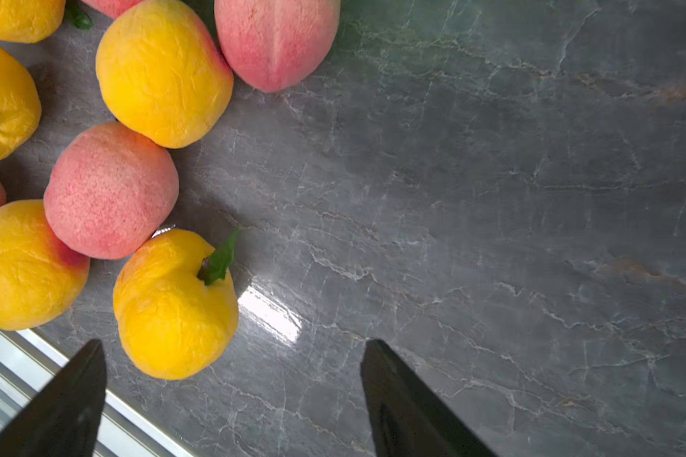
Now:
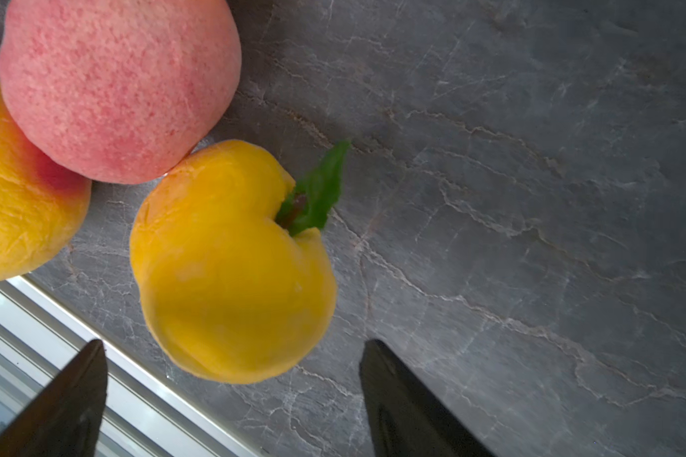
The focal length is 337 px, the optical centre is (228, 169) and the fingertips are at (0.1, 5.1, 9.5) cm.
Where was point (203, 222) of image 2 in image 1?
[152, 277]
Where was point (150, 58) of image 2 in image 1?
[122, 194]
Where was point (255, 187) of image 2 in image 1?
[183, 256]
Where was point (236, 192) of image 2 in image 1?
[171, 259]
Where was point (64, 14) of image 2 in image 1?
[81, 177]
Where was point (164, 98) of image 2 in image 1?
[130, 212]
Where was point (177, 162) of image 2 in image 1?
[140, 245]
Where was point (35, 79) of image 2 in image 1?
[65, 207]
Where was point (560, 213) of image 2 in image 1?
[382, 262]
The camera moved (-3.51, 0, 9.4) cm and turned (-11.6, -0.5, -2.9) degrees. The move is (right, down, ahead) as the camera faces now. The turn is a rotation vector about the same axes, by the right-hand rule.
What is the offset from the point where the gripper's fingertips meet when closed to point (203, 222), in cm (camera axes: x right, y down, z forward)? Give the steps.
Same point in image 1: (152, 277)
Lens distortion: small
Corrected for the turn = (152, 277) rotated by (11.6, 0.5, 2.9) degrees = (155, 202)
Shift in x = 155 - 203 = -48 px
Pixels from centre = 155 - 228 = -73 px
Depth = (focal length × move right - pixels from centre × move ahead) / shift = (337 × (-3.51) - (-73) × 9.4) / (-48) = (-1182.87 - (-686.2)) / (-48) = -496.67 / (-48) = 10.3 cm
Right of the camera = (x - centre x) × depth / focal length = (203 - 228) × 10.3 / 337 = -0.8 cm
Down from the camera = (y - centre y) × depth / focal length = (222 - 169) × 10.3 / 337 = 1.6 cm
From the fingertips = (right, down, depth) - fingertips = (-0.8, 1.6, 10.3) - (0.1, 5.1, 9.5) = (-0.9, -3.5, 0.8) cm
Between the fingers? no
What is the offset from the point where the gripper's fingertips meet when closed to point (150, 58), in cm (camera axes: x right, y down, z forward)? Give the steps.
Same point in image 1: (122, 194)
Lens distortion: small, but non-square pixels can throw off triangulation
Depth by eye ≈ 9.9 cm
Right of the camera ≈ -2.3 cm
Down from the camera ≈ -3.1 cm
From the fingertips = (right, down, depth) - fingertips = (-2.3, -3.1, 9.9) - (0.1, 5.1, 9.5) = (-2.4, -8.2, 0.4) cm
Between the fingers? no
